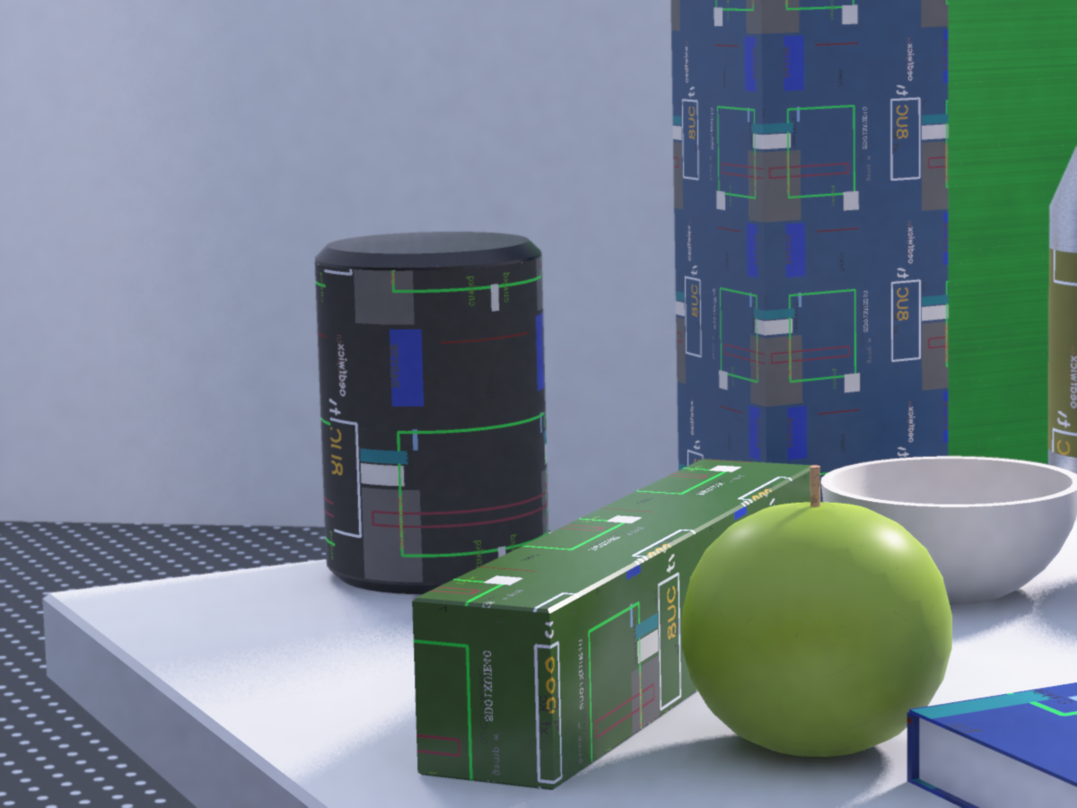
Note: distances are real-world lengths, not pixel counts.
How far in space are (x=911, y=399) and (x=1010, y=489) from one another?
0.059 meters

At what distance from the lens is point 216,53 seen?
13.963 feet

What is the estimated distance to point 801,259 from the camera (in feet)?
2.985

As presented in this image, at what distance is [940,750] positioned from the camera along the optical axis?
662 millimetres

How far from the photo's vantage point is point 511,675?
2.204ft

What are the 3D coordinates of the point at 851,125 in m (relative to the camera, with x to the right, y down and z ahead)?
(0.104, -0.093, 0.911)

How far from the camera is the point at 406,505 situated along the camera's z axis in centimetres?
87.2

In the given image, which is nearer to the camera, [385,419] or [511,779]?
[511,779]

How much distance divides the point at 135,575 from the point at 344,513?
3.211 m

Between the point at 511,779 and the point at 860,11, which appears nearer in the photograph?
the point at 511,779

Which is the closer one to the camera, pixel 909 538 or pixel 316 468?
pixel 909 538

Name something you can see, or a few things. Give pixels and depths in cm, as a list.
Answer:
- bowl (969,534): 82.5 cm
- can (430,405): 86.6 cm

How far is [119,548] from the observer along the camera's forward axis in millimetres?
4225

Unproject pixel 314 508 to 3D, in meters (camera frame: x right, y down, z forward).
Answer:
(-0.355, 0.166, 4.348)

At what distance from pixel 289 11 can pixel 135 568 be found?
88.8cm

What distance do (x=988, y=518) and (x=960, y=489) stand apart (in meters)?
0.075

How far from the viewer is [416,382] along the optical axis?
865 millimetres

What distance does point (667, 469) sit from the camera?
166.29 inches
